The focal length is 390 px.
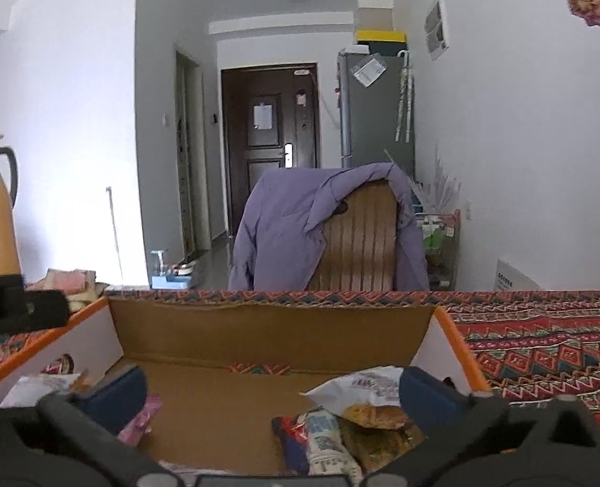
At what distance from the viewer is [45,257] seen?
271.9 cm

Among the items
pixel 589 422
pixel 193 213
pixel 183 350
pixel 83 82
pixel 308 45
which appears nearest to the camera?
pixel 589 422

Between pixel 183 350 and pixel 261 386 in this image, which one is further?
pixel 183 350

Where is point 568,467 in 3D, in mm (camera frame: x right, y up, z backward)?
(49, -38, -49)

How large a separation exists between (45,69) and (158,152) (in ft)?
4.027

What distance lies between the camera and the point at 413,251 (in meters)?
1.101

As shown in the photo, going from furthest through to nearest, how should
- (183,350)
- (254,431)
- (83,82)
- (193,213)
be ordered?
(193,213), (83,82), (183,350), (254,431)

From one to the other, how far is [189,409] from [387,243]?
88.0cm

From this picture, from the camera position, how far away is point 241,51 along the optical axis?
4.372 metres

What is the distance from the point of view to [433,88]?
7.291 ft

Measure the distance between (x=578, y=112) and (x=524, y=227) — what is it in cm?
48.1

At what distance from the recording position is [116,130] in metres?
2.507

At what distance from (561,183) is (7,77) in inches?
147.95

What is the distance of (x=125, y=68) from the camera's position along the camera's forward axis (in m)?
2.409

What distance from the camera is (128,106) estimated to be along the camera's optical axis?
8.110 feet

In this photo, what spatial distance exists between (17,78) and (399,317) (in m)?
3.516

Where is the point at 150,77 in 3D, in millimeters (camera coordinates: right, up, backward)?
(-1134, 1325, -2704)

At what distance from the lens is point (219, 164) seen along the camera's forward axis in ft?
14.828

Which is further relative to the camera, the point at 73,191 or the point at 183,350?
the point at 73,191

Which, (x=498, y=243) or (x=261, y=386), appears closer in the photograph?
(x=261, y=386)

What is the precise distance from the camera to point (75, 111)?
247.6 centimetres

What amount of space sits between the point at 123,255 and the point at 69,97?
1.323 m

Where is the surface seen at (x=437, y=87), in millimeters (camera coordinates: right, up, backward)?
(839, 955, -2141)
